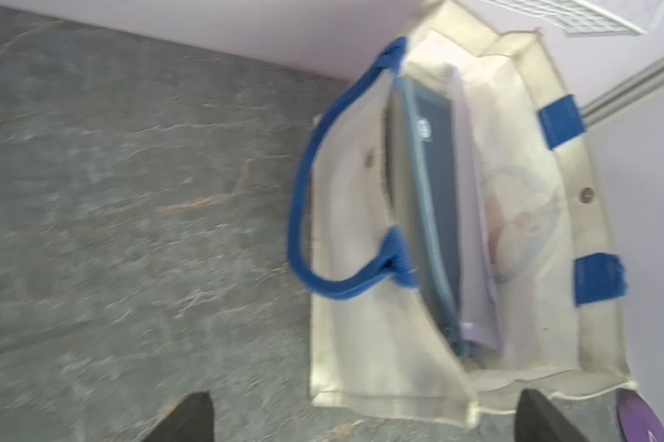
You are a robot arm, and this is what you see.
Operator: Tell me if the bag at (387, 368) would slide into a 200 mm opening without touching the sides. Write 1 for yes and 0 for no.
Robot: 0
